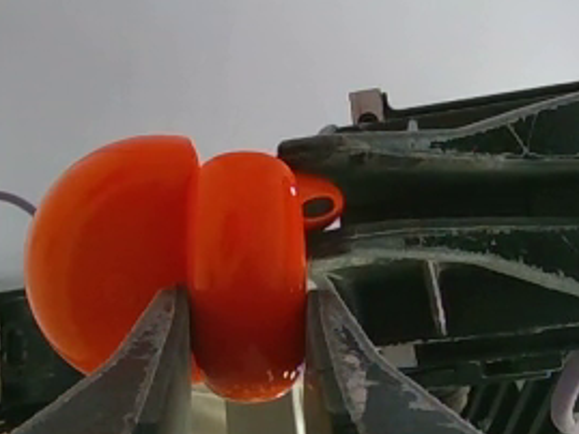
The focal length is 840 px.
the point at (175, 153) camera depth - 6 in
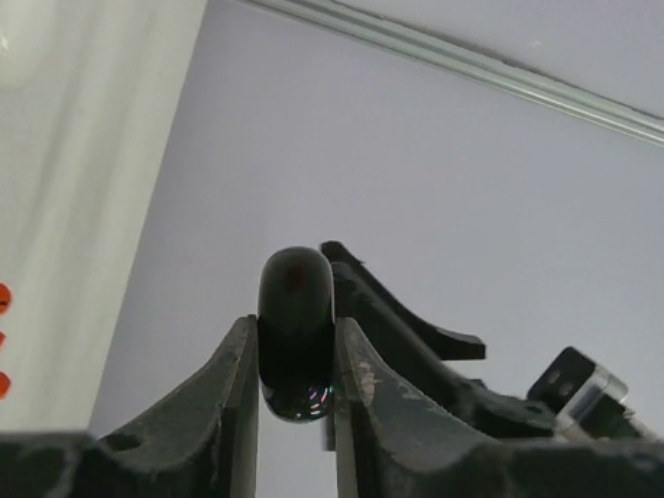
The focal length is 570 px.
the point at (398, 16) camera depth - 32 in
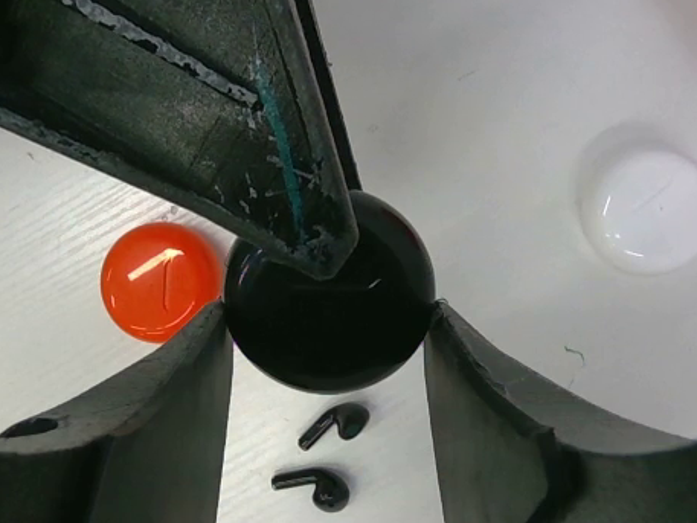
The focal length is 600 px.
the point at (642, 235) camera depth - 9 in
